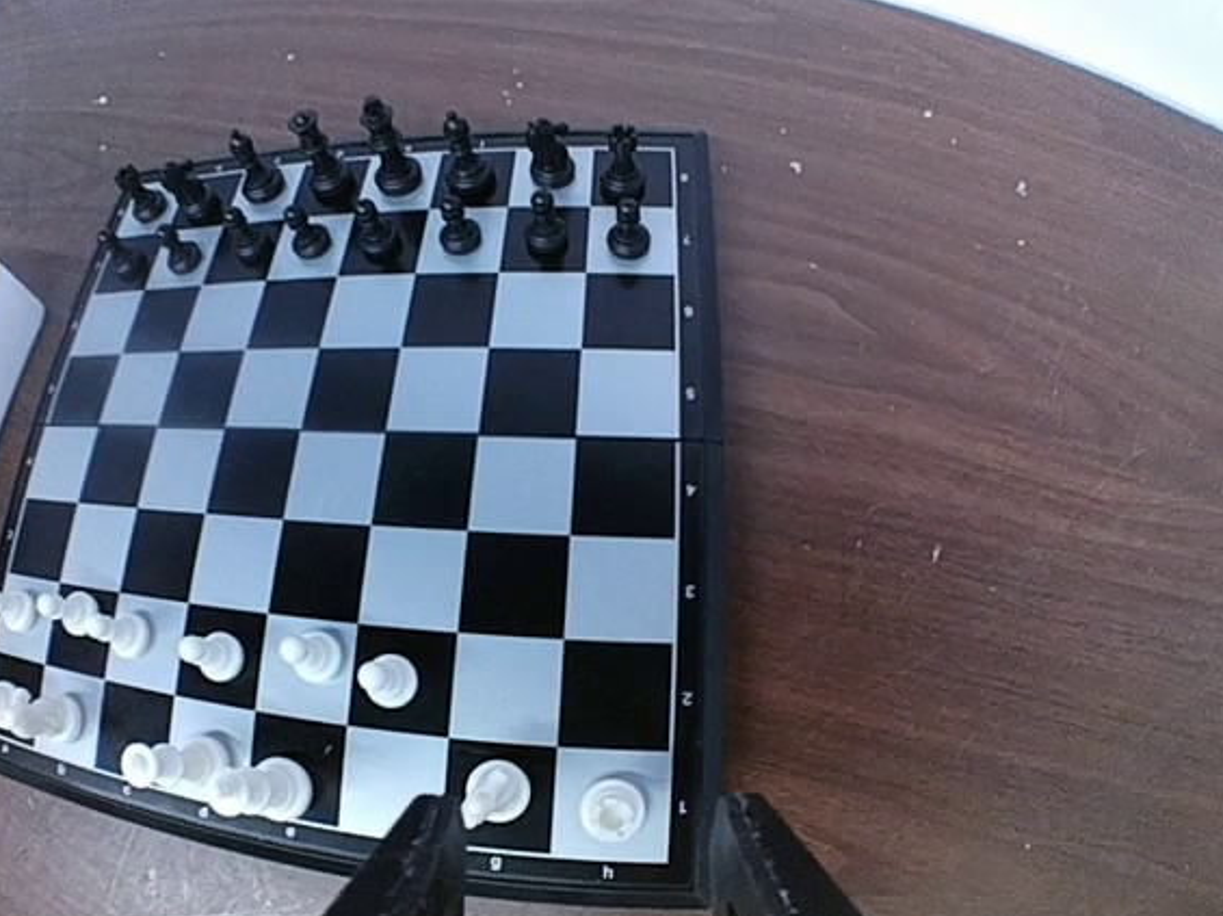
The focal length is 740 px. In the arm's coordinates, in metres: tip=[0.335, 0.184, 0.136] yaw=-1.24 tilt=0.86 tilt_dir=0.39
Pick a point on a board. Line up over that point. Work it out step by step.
Board: pixel (438, 458)
Spot straight below the gripper: (615, 802)
Gap right in the image: about -0.053 m
Gap up in the image: about 0.106 m
Image right, in the arm's axes = (cos(yaw), sin(yaw)) = (cos(-1.24), sin(-1.24)) = (0.325, -0.946)
Image up, in the arm's axes = (-sin(yaw), cos(yaw)) = (0.946, 0.325)
Move = gap right * image right + gap up * image up = -0.053 * (0.325, -0.946) + 0.106 * (0.946, 0.325) = (0.083, 0.085) m
Goal = tip + move = (0.335, 0.184) + (0.083, 0.085) = (0.418, 0.269) m
Length of the move = sqrt(0.083^2 + 0.085^2) = 0.119 m
Lined up before the move (within 0.02 m)? 0.119 >= 0.02, so no
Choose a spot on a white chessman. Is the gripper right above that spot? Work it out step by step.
White chessman: pixel (501, 787)
Spot straight below the gripper: (615, 802)
Gap right in the image: about -0.030 m
Gap up in the image: about 0.005 m
Image right, in the arm's axes = (cos(yaw), sin(yaw)) = (cos(-1.24), sin(-1.24)) = (0.325, -0.946)
Image up, in the arm's axes = (-sin(yaw), cos(yaw)) = (0.946, 0.325)
Move = gap right * image right + gap up * image up = -0.030 * (0.325, -0.946) + 0.005 * (0.946, 0.325) = (-0.005, 0.030) m
Goal = tip + move = (0.335, 0.184) + (-0.005, 0.030) = (0.330, 0.214) m
Length of the move = sqrt((-0.005)^2 + 0.030^2) = 0.030 m
Lined up (within 0.02 m)? 0.030 >= 0.02, so no
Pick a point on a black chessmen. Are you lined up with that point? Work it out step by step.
Black chessmen: pixel (399, 174)
Spot straight below the gripper: (615, 802)
Gap right in the image: about -0.076 m
Gap up in the image: about 0.224 m
Image right, in the arm's axes = (cos(yaw), sin(yaw)) = (cos(-1.24), sin(-1.24)) = (0.325, -0.946)
Image up, in the arm's axes = (-sin(yaw), cos(yaw)) = (0.946, 0.325)
Move = gap right * image right + gap up * image up = -0.076 * (0.325, -0.946) + 0.224 * (0.946, 0.325) = (0.187, 0.145) m
Goal = tip + move = (0.335, 0.184) + (0.187, 0.145) = (0.522, 0.329) m
Length of the move = sqrt(0.187^2 + 0.145^2) = 0.237 m
Lined up (within 0.02 m)? 0.237 >= 0.02, so no
